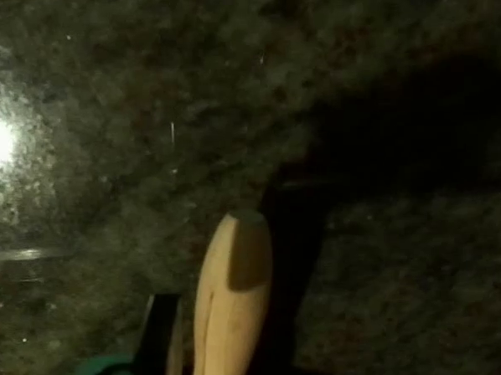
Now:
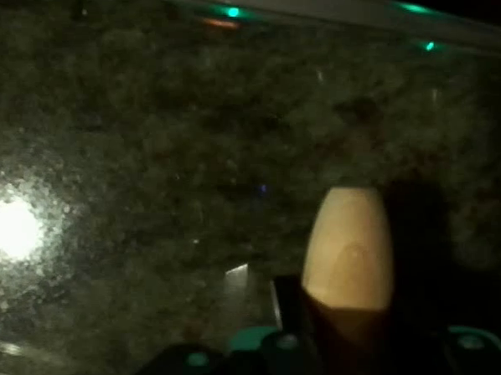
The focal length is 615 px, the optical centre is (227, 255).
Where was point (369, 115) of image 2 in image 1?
[294, 10]
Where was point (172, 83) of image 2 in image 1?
[104, 34]
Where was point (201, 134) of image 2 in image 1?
[147, 74]
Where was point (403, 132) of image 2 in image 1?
[329, 16]
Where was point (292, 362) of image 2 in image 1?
on the gripper
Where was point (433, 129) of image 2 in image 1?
[356, 5]
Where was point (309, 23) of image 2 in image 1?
out of view
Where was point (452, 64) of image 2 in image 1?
out of view
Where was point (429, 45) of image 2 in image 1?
out of view
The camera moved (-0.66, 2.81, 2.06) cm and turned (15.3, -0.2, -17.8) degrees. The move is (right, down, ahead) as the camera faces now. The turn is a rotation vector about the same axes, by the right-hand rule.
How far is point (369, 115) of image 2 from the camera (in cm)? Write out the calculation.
In image 1: (294, 10)
Lens distortion: small
Without the rotation = (294, 10) rotated by (-15.3, 0.2, 17.8) degrees = (335, 213)
Parallax in y = 213 - 115 = 98 px
Pixels from centre = 213 - 255 = -42 px
Depth = (focal length × move down - pixels from centre × move ahead) / parallax = (615 × 2.81 - (-42) × 2.06) / 98 = (1728.15 - (-86.52)) / 98 = 1814.67 / 98 = 18.5 cm
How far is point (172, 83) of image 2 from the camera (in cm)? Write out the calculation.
In image 1: (104, 34)
Lens distortion: small
Without the rotation = (104, 34) rotated by (-15.3, 0.2, 17.8) degrees = (158, 180)
Parallax in y = 180 - 83 = 97 px
Pixels from centre = 180 - 255 = -75 px
Depth = (focal length × move down - pixels from centre × move ahead) / parallax = (615 × 2.81 - (-75) × 2.06) / 97 = (1728.15 - (-154.5)) / 97 = 1882.65 / 97 = 19.4 cm
